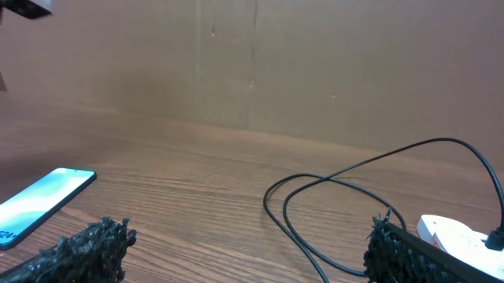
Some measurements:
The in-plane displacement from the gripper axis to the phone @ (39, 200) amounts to 30.1 centimeters to the left and 15.7 centimeters down.
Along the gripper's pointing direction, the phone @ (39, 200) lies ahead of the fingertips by 21.8 centimeters.
